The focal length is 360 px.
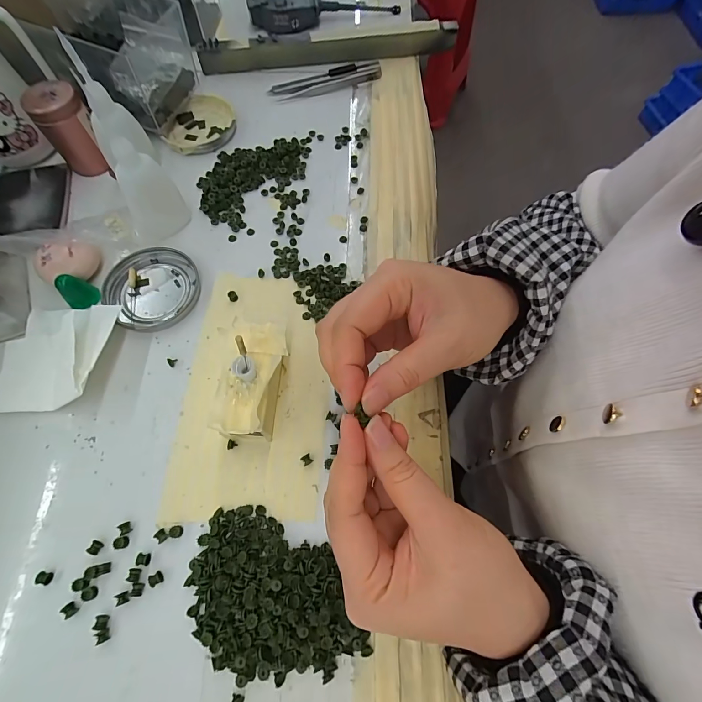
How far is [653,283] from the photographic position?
186mm

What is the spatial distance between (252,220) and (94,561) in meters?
0.292

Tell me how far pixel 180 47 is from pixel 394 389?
1.397 ft

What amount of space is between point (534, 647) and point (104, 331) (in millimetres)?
327

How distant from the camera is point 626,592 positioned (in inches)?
6.26

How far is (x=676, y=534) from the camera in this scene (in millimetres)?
148

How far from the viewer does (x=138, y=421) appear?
0.858 ft

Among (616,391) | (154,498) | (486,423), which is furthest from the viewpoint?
(486,423)

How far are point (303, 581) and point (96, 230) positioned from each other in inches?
12.97

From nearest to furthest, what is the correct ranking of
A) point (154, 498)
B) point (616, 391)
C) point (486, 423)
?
1. point (616, 391)
2. point (154, 498)
3. point (486, 423)

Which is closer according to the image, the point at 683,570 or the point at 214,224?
the point at 683,570

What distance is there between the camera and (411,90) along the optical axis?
41.3 centimetres

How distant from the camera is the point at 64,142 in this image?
1.091ft

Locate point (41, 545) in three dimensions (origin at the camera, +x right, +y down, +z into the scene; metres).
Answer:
(-0.206, 0.129, 0.228)

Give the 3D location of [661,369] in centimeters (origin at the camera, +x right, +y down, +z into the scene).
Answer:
(14.5, 0.9, 17.1)

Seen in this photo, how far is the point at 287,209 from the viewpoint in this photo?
34.2 centimetres

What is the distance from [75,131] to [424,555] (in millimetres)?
442

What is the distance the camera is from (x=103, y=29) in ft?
1.232

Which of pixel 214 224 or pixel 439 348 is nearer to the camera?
pixel 439 348

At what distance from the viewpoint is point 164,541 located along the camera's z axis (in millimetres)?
229

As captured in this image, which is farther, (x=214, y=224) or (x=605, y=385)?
(x=214, y=224)

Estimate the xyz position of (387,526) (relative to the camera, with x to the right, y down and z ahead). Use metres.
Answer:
(0.018, 0.090, 0.180)

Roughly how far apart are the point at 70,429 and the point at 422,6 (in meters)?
1.445
